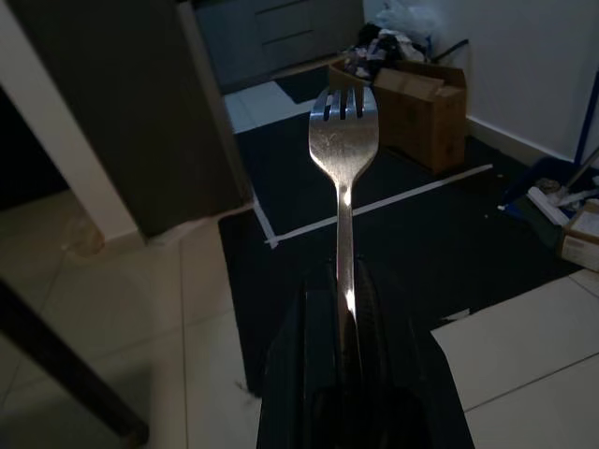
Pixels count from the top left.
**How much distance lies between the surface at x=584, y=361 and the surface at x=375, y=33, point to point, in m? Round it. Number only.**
1.47

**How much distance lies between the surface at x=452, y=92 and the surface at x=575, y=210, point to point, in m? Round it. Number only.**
0.55

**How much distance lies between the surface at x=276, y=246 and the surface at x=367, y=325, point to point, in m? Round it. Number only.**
1.28

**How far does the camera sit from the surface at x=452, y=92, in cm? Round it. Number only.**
134

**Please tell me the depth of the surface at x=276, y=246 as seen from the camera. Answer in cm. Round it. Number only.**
135

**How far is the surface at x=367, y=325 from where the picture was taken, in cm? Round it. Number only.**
8

